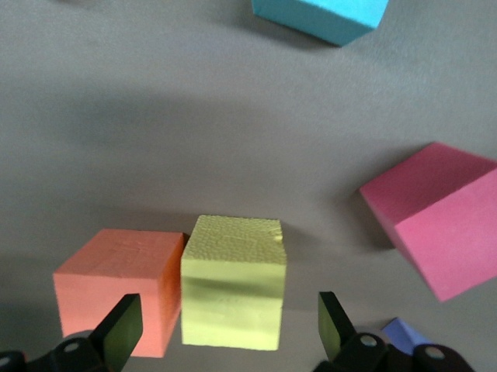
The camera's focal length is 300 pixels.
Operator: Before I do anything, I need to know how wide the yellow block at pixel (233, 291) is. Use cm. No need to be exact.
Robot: 6
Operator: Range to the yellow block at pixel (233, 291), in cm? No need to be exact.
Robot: 17
